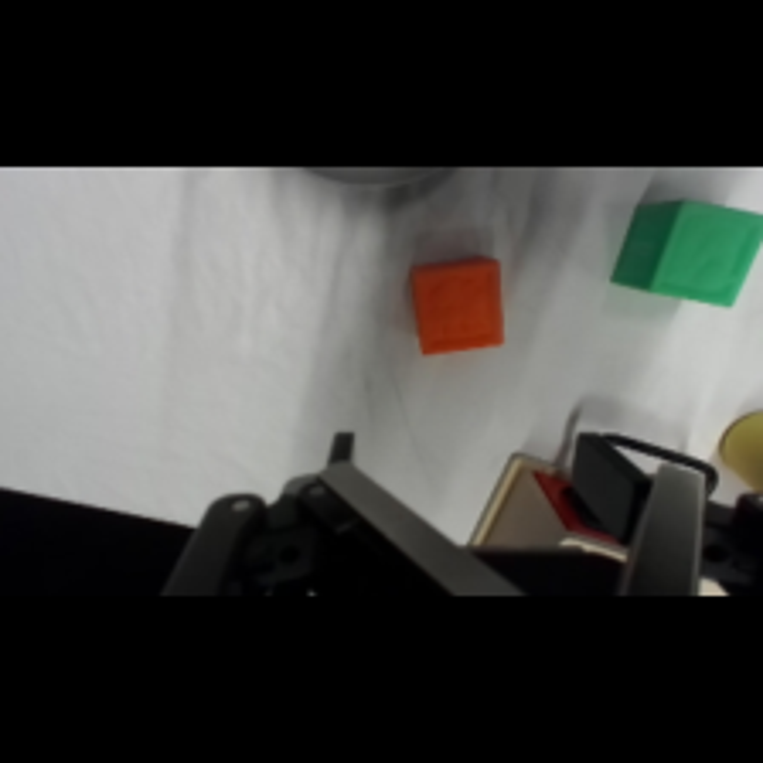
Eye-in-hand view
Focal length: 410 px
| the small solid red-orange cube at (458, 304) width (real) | 5.3 cm |
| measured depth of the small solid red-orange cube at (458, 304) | 27.1 cm |
